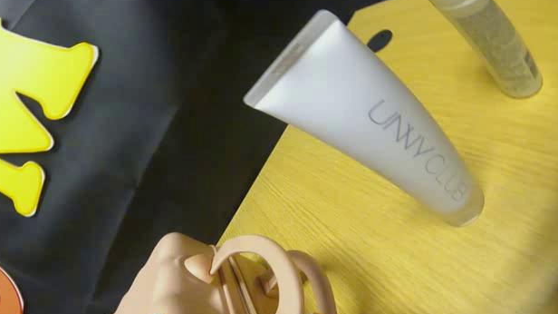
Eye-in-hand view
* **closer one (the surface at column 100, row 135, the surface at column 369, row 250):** The surface at column 369, row 250.
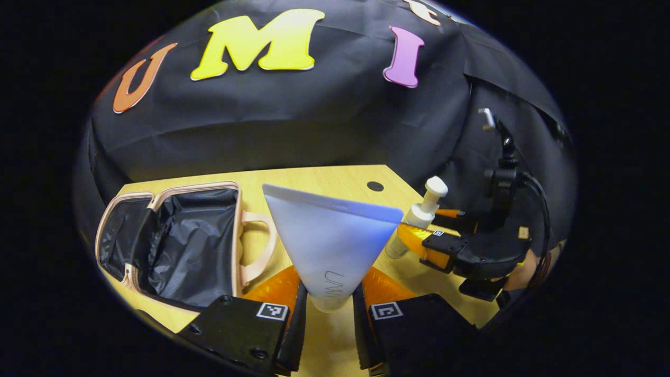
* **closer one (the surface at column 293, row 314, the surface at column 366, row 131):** The surface at column 293, row 314.
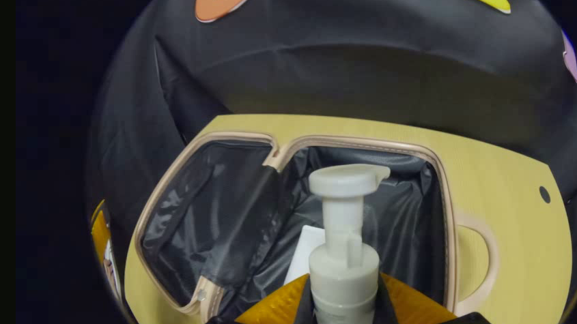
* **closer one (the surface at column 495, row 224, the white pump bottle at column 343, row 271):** The white pump bottle at column 343, row 271.
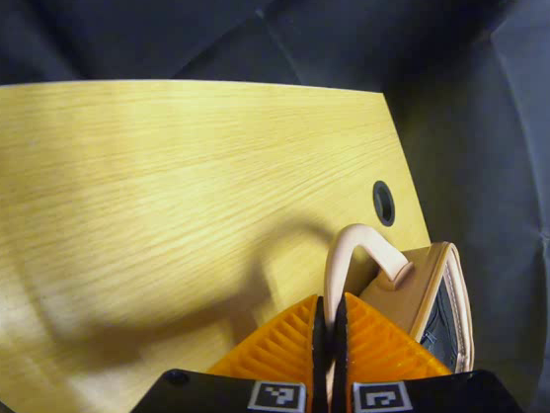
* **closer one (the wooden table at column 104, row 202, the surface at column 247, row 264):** The wooden table at column 104, row 202.
